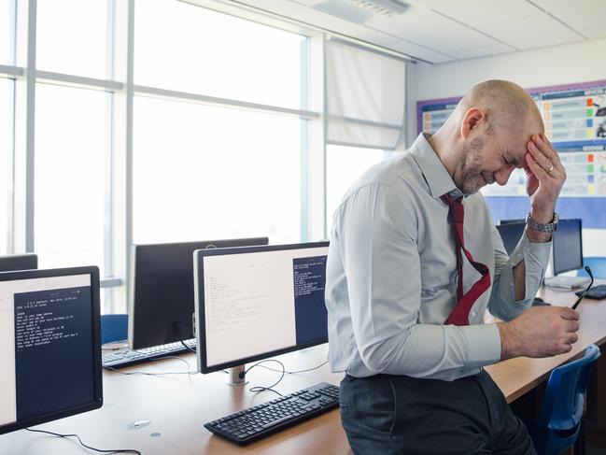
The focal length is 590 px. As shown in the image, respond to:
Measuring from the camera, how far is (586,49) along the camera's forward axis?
502cm

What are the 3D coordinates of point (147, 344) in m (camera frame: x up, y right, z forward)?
(-0.39, -0.52, 1.95)

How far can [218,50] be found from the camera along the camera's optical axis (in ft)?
14.5

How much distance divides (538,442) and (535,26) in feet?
11.7

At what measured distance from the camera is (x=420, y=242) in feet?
4.55

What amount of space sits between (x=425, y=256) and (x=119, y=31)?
3055 millimetres

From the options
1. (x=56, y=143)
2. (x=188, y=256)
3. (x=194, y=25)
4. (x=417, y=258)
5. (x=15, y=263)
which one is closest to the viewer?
(x=417, y=258)

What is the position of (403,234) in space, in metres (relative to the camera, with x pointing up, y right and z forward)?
(-0.02, 0.22, 1.29)

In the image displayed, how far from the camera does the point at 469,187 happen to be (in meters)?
1.45

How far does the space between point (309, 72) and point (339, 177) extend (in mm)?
985

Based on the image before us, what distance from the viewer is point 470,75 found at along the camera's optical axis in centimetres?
568

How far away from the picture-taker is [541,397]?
221 cm

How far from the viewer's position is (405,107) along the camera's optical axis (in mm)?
6121

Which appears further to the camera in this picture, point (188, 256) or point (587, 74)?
point (587, 74)

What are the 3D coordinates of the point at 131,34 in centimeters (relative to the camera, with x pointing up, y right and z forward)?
(122, -108, 372)

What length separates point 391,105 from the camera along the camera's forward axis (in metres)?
5.89

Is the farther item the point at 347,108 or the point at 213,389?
the point at 347,108

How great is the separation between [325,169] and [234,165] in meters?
0.90

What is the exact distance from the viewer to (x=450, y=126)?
1.45 metres

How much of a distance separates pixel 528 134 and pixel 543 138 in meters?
0.05

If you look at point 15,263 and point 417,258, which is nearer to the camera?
point 417,258

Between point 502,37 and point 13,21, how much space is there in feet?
12.0

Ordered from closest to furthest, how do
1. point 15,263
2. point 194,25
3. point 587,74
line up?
point 15,263 < point 194,25 < point 587,74
